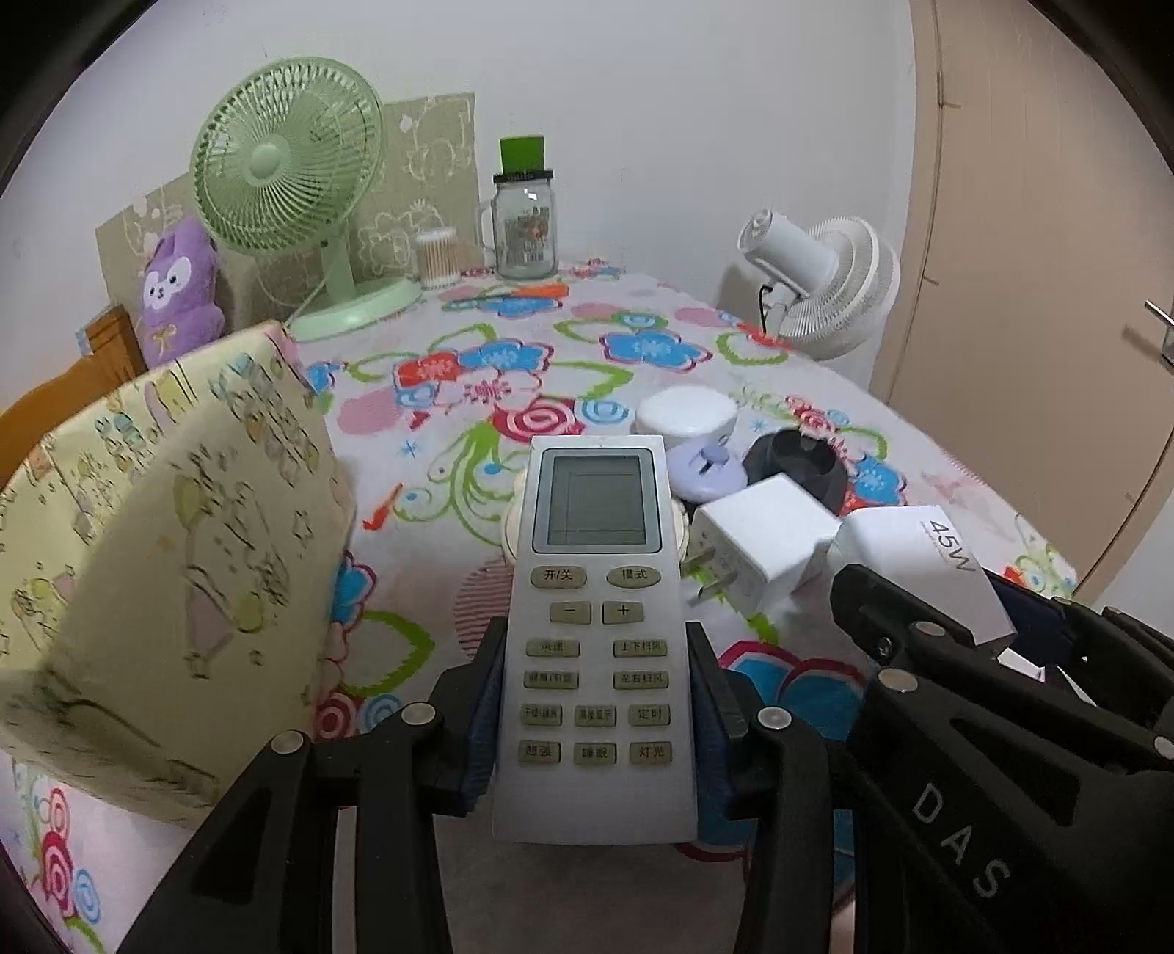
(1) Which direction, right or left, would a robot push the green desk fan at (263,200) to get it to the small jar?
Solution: right
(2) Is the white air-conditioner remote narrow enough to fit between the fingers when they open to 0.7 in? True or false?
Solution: false
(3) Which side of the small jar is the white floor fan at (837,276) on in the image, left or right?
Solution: right
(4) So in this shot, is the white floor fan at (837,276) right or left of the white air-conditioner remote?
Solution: right
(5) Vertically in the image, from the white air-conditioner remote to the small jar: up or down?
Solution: up
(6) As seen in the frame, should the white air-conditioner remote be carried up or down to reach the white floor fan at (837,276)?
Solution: up
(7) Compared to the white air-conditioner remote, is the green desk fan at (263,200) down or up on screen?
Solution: up
